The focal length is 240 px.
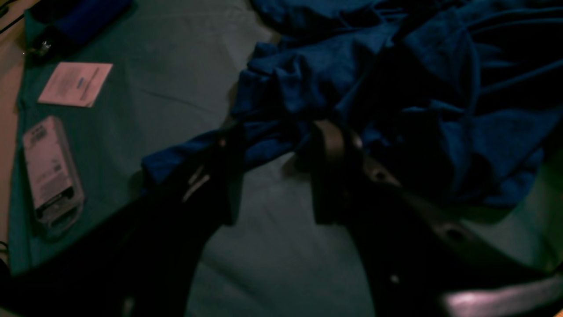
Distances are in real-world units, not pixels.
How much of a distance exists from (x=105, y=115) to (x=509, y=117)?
42.9 cm

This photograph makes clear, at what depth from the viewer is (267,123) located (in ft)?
0.830

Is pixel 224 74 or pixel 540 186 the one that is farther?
pixel 224 74

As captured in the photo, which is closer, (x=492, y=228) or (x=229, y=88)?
(x=492, y=228)

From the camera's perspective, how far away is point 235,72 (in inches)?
11.61

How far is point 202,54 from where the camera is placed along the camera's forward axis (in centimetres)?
31.5

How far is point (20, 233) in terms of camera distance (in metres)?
0.256

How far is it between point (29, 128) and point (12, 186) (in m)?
0.084

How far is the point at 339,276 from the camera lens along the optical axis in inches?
7.77

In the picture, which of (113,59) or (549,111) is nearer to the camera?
(549,111)

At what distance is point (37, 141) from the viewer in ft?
0.912

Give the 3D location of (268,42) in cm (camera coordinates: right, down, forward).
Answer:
(-2.3, -15.2, 30.4)

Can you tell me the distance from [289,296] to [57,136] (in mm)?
317

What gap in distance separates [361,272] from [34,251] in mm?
332

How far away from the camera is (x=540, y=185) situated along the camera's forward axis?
20.0cm

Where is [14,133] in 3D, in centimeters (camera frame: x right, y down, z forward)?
(-36.9, -3.8, 31.7)

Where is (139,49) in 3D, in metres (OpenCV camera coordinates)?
(-0.208, -0.159, 0.338)

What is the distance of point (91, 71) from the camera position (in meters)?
0.334

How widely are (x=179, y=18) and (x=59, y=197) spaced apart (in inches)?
11.08

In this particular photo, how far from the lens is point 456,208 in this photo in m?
0.204

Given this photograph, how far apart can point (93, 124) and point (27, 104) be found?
5.32 inches
